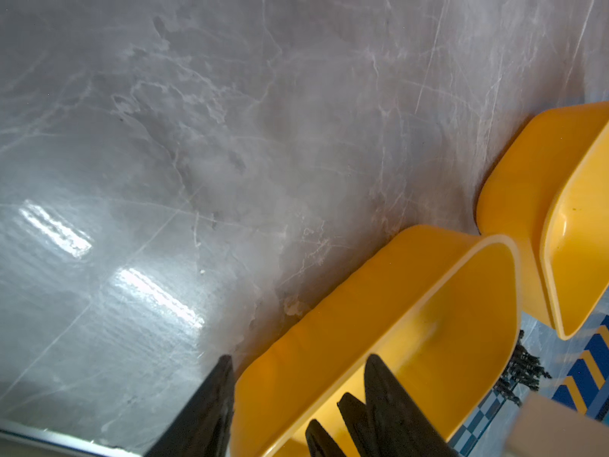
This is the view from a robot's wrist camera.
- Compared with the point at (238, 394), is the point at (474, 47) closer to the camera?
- No
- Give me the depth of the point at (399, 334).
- Roughly 26.0 centimetres
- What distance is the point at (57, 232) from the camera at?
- Roughly 11.7 centimetres
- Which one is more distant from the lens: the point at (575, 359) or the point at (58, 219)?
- The point at (575, 359)
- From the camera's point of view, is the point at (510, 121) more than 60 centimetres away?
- No
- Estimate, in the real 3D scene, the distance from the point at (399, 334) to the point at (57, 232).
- Roughly 27.2 centimetres
